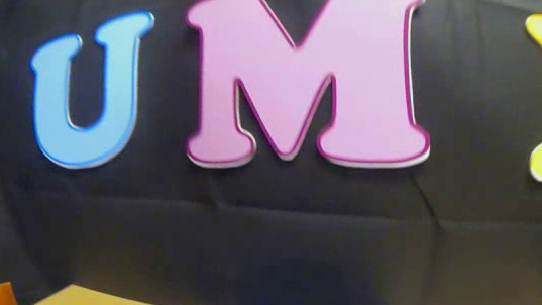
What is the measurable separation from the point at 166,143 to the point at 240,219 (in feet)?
0.575

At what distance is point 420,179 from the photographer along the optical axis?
39.7cm

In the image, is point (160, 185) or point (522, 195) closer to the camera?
point (522, 195)

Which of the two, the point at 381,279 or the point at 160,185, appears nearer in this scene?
the point at 381,279

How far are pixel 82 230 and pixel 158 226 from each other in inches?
8.19

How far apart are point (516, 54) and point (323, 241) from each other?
42.9 cm

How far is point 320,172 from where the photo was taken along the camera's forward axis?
0.430 m

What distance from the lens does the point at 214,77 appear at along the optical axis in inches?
17.75

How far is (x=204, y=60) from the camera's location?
1.486ft

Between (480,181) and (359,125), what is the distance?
0.192 m

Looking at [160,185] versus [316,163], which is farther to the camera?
[160,185]

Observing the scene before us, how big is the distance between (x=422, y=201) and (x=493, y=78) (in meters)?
0.225

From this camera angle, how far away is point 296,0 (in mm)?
424

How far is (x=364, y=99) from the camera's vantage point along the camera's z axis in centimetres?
40.2

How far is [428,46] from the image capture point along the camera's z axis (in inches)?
14.95

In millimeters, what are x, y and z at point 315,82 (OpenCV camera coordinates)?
(55, -105, 415)

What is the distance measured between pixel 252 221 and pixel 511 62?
46.4cm

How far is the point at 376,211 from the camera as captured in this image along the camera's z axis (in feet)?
1.374

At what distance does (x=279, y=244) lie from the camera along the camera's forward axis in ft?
1.522

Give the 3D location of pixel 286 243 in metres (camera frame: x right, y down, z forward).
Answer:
(0.020, 0.152, 0.461)

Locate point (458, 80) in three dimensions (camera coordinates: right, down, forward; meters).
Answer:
(0.242, -0.120, 0.373)
